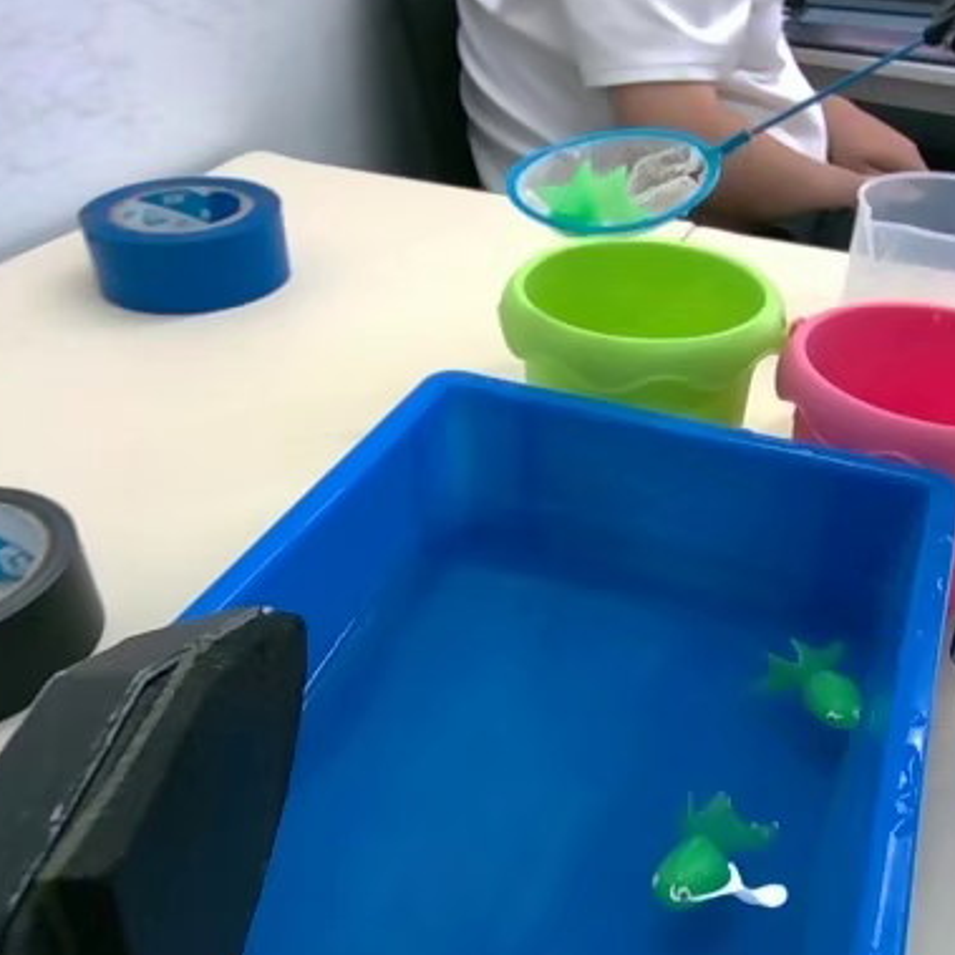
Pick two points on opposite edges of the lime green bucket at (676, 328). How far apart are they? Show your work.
Real size ≈ 10.6 cm
Edge pixels: (505, 293), (777, 349)
Size in the image = √((777 - 505)² + (349 - 293)²) = 278 px
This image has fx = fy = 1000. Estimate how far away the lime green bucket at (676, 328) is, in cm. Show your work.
Depth = focal length × real size / size in the image = 1000 × 10.6 / 278 = 38.1 cm
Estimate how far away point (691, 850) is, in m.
0.259
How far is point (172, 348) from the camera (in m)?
0.538
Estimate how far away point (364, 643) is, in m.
0.327
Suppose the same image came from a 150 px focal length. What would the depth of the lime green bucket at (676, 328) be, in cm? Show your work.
Depth = focal length × real size / size in the image = 150 × 10.6 / 278 = 5.7 cm
